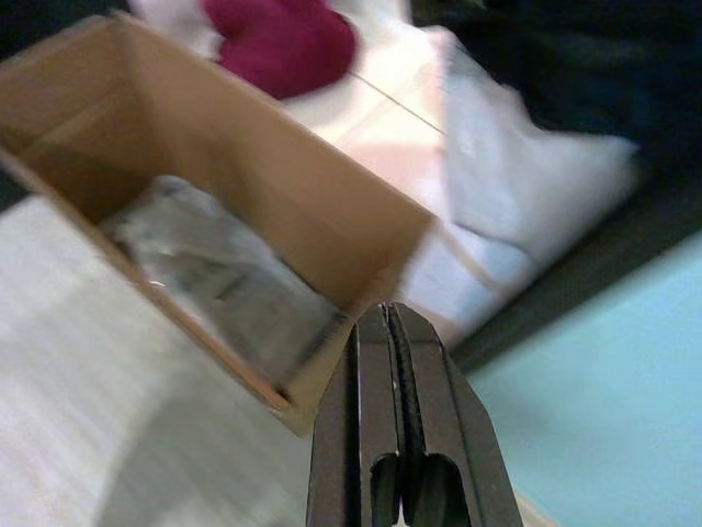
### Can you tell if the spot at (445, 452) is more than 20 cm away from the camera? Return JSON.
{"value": false}

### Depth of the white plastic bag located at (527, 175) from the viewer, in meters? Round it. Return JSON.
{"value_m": 0.62}

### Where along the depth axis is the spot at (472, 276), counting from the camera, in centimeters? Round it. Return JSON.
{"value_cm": 83}

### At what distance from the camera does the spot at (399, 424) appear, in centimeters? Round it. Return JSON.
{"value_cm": 7}

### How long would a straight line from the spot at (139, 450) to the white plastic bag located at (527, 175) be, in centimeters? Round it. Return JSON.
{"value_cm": 68}

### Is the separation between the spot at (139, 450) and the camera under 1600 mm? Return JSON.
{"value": true}

